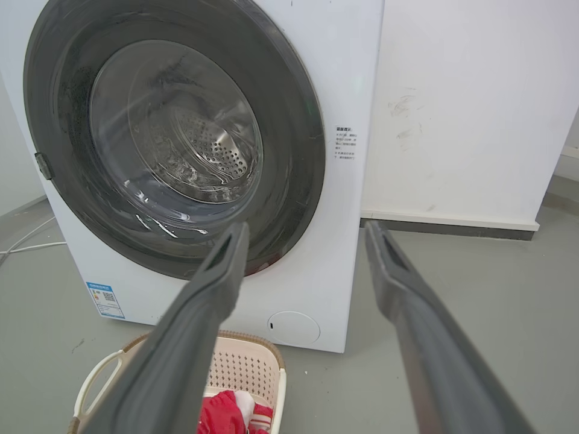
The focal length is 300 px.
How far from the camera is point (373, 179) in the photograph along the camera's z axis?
1058 millimetres

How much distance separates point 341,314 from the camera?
23.69 inches

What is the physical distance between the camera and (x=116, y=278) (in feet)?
2.225

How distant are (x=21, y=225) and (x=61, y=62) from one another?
115.6 centimetres

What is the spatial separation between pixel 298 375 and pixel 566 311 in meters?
0.755

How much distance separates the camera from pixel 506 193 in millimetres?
1001

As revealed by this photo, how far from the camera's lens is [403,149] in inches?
39.19

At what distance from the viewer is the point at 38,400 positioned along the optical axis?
619 mm

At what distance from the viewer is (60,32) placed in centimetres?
40.8

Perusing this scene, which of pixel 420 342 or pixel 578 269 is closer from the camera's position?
pixel 420 342

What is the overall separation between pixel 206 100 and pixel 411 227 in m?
0.905

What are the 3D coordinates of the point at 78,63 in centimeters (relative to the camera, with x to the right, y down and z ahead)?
(-31.3, -22.8, 44.0)

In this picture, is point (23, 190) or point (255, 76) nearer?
point (255, 76)

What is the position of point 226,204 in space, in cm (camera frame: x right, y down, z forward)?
(-12.1, -2.5, 57.5)

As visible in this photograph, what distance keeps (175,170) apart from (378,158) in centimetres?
70.3

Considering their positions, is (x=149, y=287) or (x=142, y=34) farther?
(x=149, y=287)

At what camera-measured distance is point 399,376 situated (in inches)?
25.19

